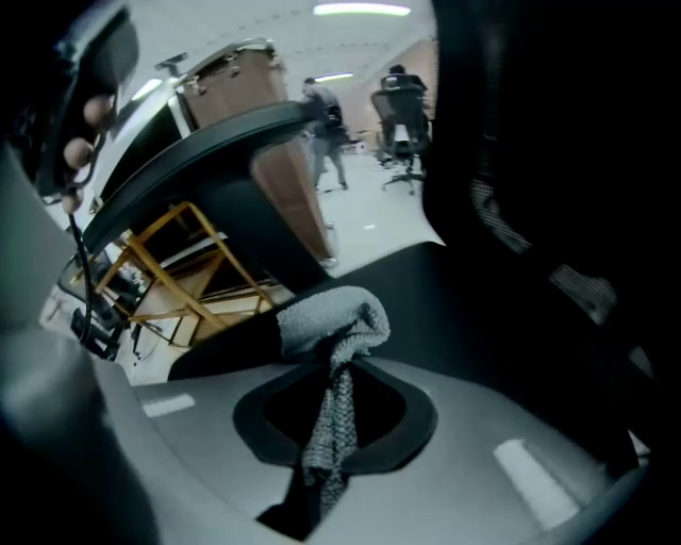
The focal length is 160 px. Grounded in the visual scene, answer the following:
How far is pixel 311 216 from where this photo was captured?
2.019ft

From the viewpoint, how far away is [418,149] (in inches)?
49.29

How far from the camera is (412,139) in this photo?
47.61 inches

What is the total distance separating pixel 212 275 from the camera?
18.34 inches

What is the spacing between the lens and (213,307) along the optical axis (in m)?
0.825

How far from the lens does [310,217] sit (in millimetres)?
617

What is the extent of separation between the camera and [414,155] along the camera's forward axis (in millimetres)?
1321

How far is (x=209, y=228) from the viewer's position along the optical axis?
0.439 meters

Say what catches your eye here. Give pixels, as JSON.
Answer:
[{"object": "dark seat", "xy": [501, 309]}, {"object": "grey knitted cloth", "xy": [328, 317]}]
